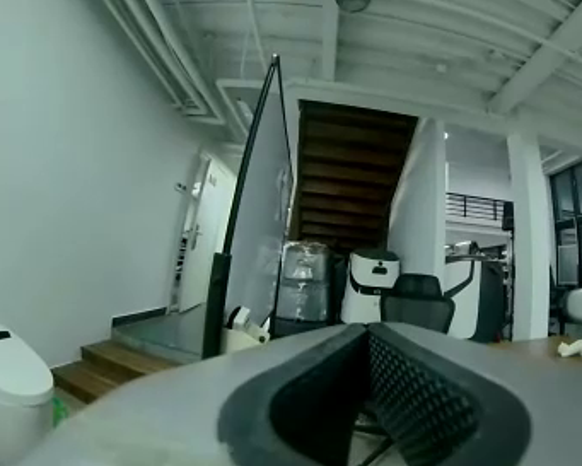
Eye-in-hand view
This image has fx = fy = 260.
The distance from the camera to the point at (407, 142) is 98.7in.
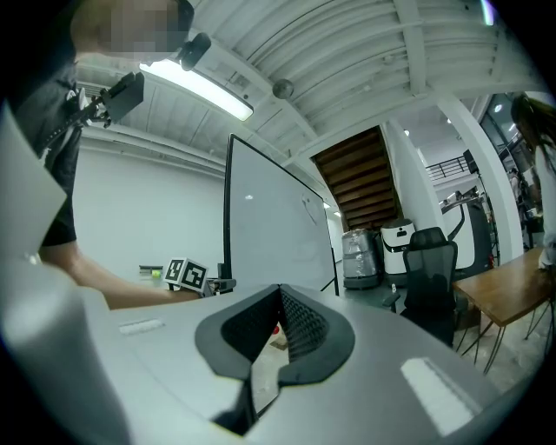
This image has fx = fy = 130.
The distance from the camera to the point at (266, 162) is 28.8in.
